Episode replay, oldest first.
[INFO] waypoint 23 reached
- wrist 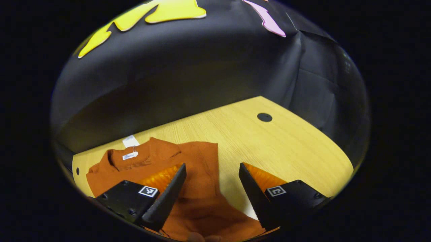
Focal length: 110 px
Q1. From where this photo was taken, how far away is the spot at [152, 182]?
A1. It's roughly 8.5 centimetres from the lens.

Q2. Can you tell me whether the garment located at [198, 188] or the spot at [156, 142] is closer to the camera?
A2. The garment located at [198, 188] is closest.

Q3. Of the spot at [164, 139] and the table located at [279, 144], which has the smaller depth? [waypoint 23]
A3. The table located at [279, 144] is closer.

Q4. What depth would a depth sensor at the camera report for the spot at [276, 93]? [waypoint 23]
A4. 45.0 centimetres, roughly.

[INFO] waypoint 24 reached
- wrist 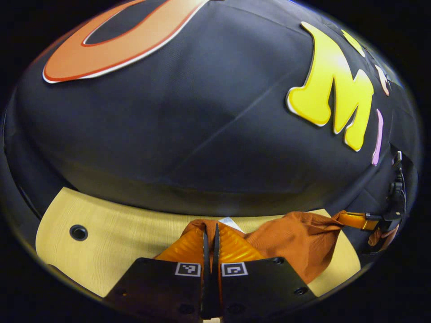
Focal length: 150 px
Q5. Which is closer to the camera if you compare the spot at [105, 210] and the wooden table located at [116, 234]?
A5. The wooden table located at [116, 234] is in front.

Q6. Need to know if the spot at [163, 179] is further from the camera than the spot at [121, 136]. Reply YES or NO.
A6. YES

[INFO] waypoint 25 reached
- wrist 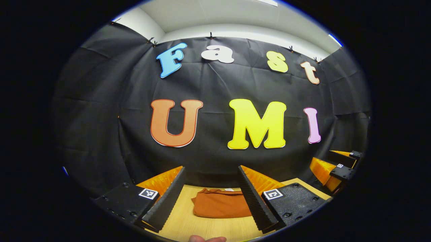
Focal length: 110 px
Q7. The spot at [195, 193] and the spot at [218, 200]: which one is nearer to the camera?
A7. The spot at [218, 200] is nearer.

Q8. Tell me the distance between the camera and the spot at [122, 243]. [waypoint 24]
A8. Looks like 20.5 centimetres.

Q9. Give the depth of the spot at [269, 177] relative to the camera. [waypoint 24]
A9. About 23.1 centimetres.

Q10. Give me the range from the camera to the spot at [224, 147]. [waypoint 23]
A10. Somewhere near 24.8 centimetres.

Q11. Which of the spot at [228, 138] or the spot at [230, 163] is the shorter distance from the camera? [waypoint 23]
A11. The spot at [230, 163], I think.

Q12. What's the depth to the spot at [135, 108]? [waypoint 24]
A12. Its depth is about 13.7 centimetres.

